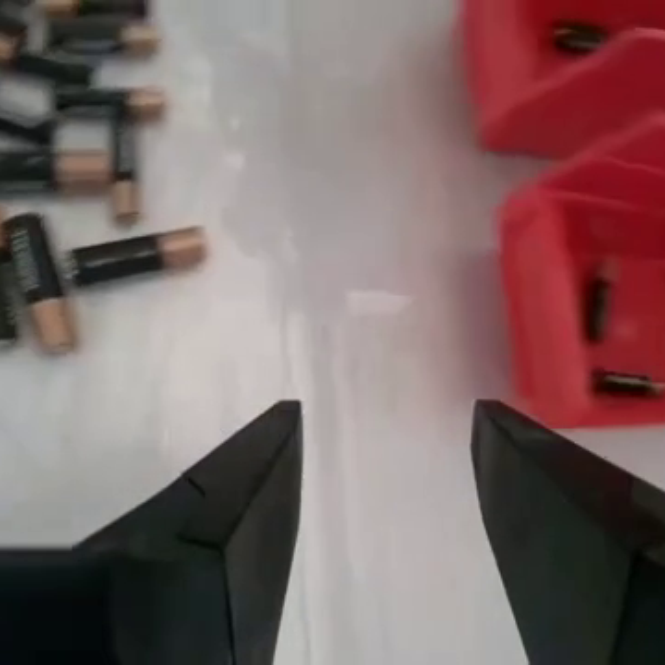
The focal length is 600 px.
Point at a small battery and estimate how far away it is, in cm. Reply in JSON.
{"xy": [32, 257], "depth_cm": 20.2}
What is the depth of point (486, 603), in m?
0.243
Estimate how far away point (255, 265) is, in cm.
24.2
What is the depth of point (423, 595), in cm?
23.4
